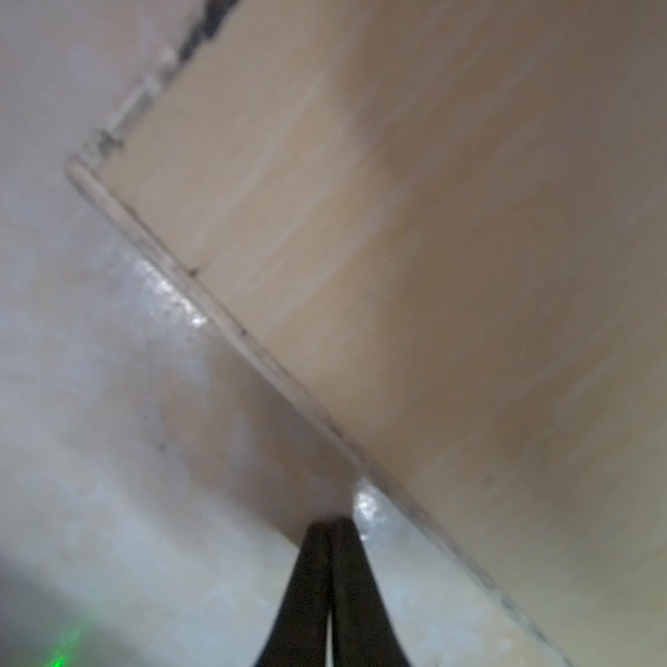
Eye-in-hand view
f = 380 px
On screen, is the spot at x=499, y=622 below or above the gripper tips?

below

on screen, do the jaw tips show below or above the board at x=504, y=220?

below

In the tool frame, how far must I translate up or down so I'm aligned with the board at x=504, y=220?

7.3 centimetres up

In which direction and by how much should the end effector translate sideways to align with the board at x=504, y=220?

3.3 centimetres to the right

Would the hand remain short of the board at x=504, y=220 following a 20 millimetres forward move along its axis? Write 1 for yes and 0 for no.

0

